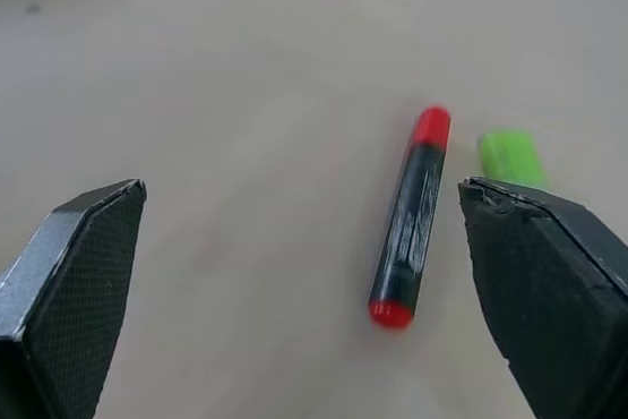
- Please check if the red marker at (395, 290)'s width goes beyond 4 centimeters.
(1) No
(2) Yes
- (1)
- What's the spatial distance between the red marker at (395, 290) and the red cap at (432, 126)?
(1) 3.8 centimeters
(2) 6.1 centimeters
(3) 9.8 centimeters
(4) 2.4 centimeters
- (3)
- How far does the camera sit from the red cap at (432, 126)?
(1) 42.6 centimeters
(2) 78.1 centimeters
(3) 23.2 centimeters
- (3)
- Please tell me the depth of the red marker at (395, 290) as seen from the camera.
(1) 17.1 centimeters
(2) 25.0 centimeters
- (1)
